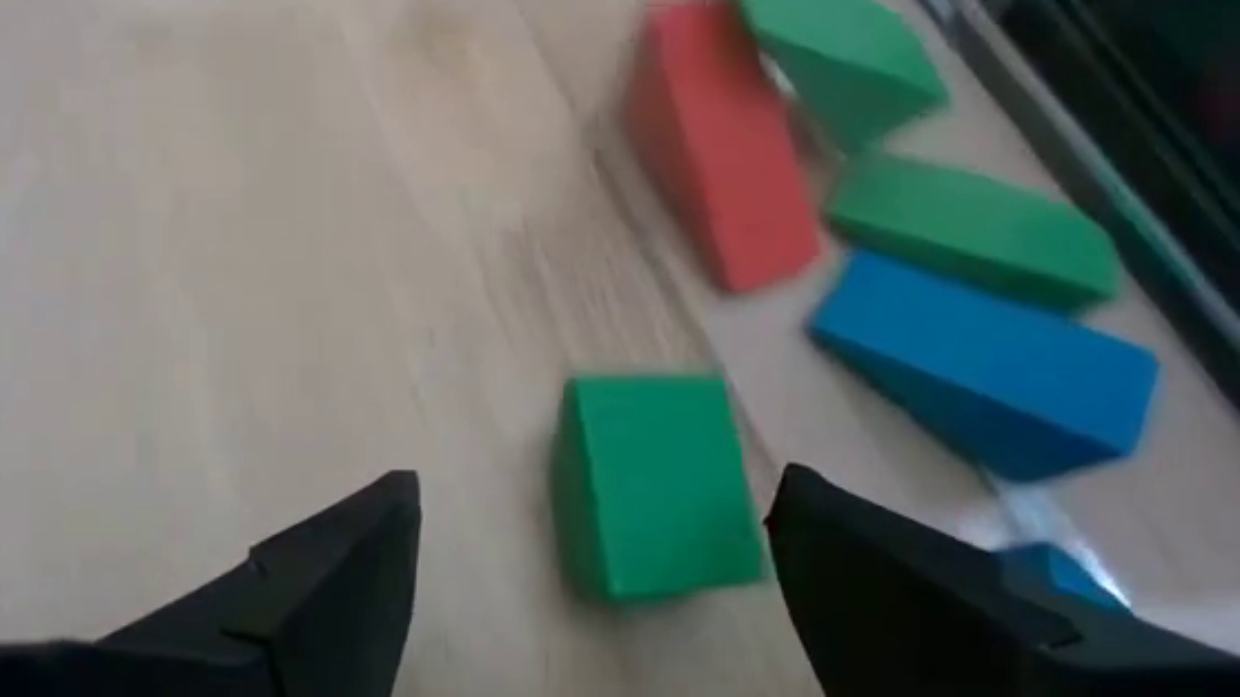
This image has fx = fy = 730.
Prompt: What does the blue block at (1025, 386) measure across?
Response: approx. 0.033m

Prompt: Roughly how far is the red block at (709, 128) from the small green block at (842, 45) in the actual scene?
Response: approx. 0.034m

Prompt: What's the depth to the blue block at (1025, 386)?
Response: approx. 0.144m

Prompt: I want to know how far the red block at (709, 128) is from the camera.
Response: approx. 0.159m

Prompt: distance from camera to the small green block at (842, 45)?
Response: approx. 0.157m

